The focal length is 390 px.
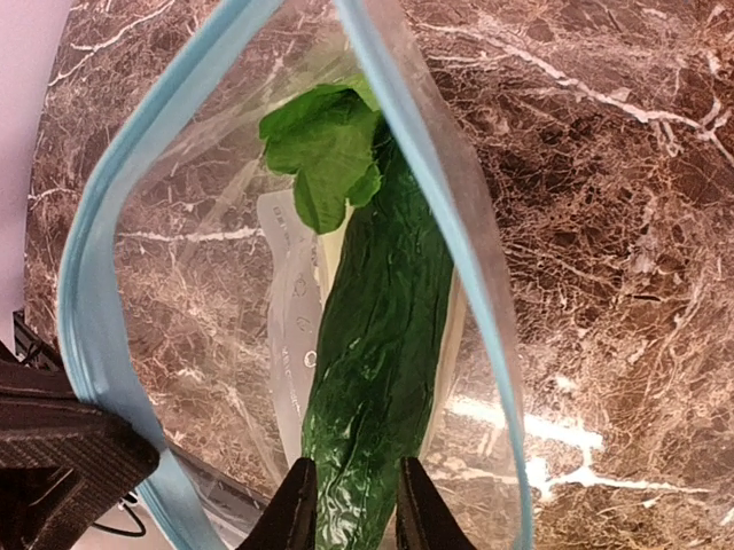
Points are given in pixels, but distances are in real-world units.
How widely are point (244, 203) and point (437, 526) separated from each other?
0.244 meters

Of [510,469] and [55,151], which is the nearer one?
[510,469]

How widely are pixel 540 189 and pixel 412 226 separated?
0.118 metres

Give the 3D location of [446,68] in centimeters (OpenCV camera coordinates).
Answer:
(5.3, -12.3, 20.6)

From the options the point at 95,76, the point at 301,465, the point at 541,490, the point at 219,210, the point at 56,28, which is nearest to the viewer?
the point at 301,465

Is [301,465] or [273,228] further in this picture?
[273,228]

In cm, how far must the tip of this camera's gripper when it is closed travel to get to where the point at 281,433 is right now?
19.6

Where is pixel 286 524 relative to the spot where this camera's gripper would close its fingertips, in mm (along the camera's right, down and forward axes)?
(-14, -5, -31)

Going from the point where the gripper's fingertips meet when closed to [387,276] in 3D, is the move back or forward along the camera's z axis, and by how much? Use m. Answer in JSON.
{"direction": "forward", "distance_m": 0.023}

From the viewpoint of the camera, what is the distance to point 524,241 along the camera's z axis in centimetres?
20.0

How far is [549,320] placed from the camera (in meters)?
0.198

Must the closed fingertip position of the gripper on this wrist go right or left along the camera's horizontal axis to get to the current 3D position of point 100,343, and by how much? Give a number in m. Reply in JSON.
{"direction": "left", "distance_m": 0.039}

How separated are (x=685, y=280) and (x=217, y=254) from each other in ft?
1.009

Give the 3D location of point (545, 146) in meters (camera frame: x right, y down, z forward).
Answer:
(0.104, -0.071, 0.191)

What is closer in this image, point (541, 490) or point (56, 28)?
point (541, 490)

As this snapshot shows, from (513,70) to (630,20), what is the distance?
3.44 inches

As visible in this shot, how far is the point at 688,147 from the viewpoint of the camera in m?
0.158

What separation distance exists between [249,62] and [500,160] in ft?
0.637

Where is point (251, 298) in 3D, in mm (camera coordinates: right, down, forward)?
(-73, 16, 269)

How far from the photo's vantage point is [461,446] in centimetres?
22.1

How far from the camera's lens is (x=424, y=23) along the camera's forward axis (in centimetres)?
20.7

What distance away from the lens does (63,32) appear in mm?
375

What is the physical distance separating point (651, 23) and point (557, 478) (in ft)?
0.936

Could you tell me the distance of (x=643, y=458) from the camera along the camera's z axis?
178 millimetres

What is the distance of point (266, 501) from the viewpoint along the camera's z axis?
284 mm

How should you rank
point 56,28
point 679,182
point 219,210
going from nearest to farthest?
1. point 679,182
2. point 219,210
3. point 56,28

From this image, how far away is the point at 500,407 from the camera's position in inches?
8.32
